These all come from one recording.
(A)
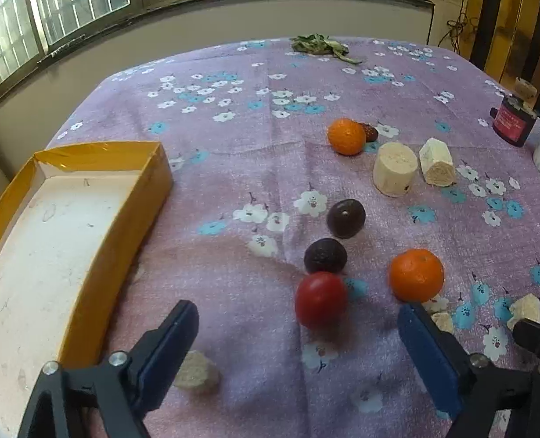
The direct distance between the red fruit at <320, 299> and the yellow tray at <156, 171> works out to 16cm.
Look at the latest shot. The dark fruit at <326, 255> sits 15cm from the camera.
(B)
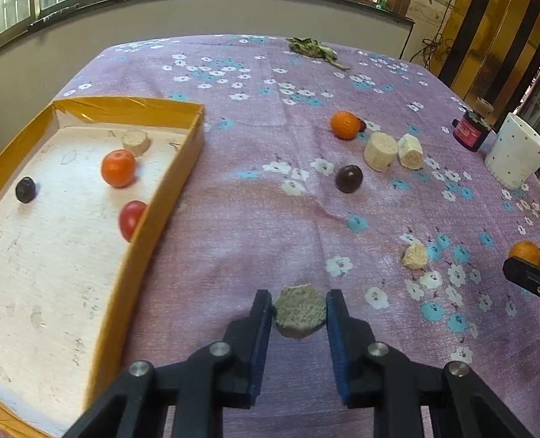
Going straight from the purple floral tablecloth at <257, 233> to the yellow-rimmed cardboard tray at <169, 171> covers 8cm.
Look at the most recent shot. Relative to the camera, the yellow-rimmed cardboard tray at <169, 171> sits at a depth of 19cm.
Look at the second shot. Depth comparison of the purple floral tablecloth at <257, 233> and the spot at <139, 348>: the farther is the purple floral tablecloth at <257, 233>.
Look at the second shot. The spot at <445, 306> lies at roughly 18cm from the camera.
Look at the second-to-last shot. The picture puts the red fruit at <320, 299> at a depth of 13cm.
